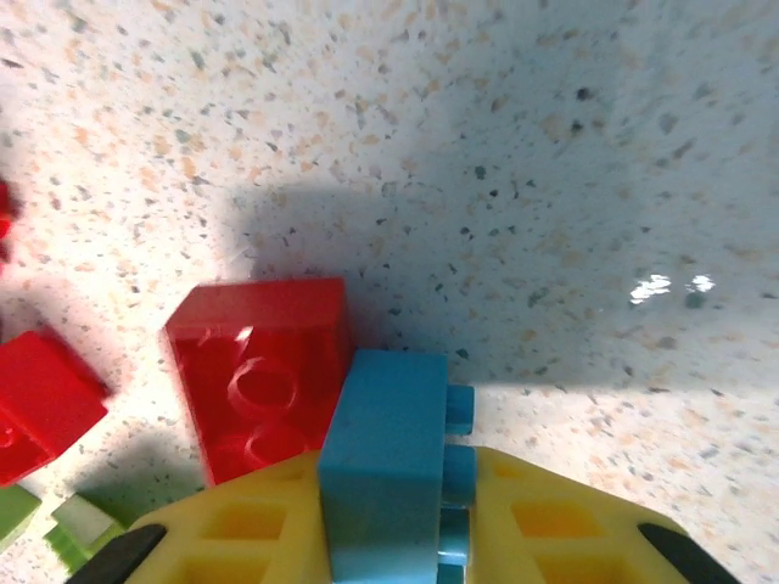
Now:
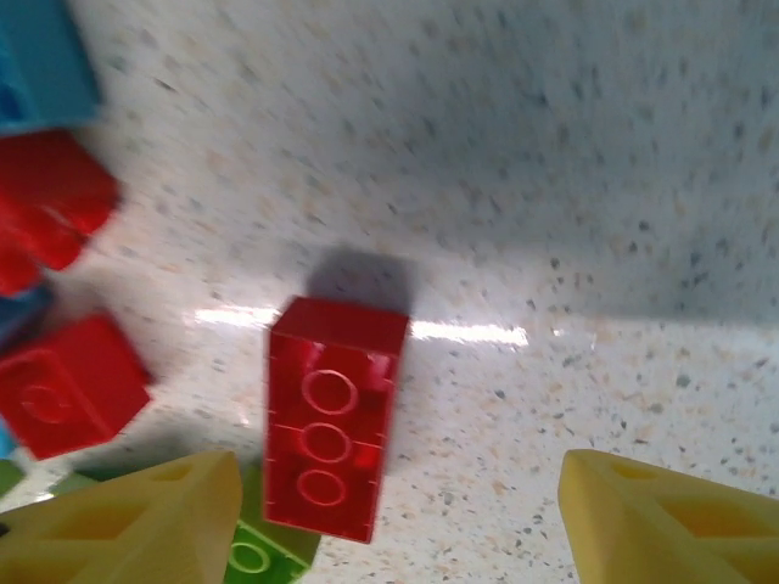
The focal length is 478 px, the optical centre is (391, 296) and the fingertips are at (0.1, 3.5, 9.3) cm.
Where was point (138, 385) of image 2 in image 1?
[93, 399]
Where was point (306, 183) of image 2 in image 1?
[178, 140]
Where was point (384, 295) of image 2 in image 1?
[297, 256]
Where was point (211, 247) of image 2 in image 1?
[114, 236]
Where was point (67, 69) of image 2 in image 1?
out of view
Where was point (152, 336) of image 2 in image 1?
[95, 344]
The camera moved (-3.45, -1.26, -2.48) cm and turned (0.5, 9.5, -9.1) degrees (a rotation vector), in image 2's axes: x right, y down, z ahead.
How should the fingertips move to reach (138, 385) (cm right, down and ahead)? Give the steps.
In image 1: (93, 399)
Lens distortion: small
With the camera's turn undone = (93, 399) rotated by (-0.5, -9.5, 9.1) degrees = (-47, 356)
Parallax in x = -47 − 138 = -185 px
Pixels from centre = -47 − 391 = -438 px
Depth = (focal length × move right − pixels from centre × move ahead) ÷ parallax = (478 × (-3.45) − (-438) × (-2.48)) ÷ (-185) = (-1649.1 − 1086.24) ÷ (-185) = -2735.34 ÷ (-185) = 14.8 cm
Right of the camera = (x − centre x) × depth ÷ focal length = (138 − 391) × 14.8 ÷ 478 = -7.8 cm
Down from the camera = (y − centre y) × depth ÷ focal length = (385 − 296) × 14.8 ÷ 478 = 2.8 cm
Offset = (right, down, depth) − fingertips = (-7.8, 2.8, 14.8) − (0.1, 3.5, 9.3) = (-7.9, -0.7, 5.5) cm
Would the fingertips close on that exact spot? no
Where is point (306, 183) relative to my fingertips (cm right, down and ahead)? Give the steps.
In image 1: (178, 140)
Lens distortion: small
With the camera's turn undone = (178, 140) rotated by (-0.5, -9.5, 9.1) degrees = (107, 90)
Parallax in x = 107 − 306 = -199 px
Pixels from centre = 107 − 391 = -284 px
Depth = (focal length × move right − pixels from centre × move ahead) ÷ parallax = (478 × (-3.45) − (-284) × (-2.48)) ÷ (-199) = (-1649.1 − 704.32) ÷ (-199) = -2353.42 ÷ (-199) = 11.8 cm
Right of the camera = (x − centre x) × depth ÷ focal length = (306 − 391) × 11.8 ÷ 478 = -2.1 cm
Down from the camera = (y − centre y) × depth ÷ focal length = (183 − 296) × 11.8 ÷ 478 = -2.8 cm
Offset = (right, down, depth) − fingertips = (-2.1, -2.8, 11.8) − (0.1, 3.5, 9.3) = (-2.2, -6.3, 2.5) cm
Would the fingertips close on that exact spot? no
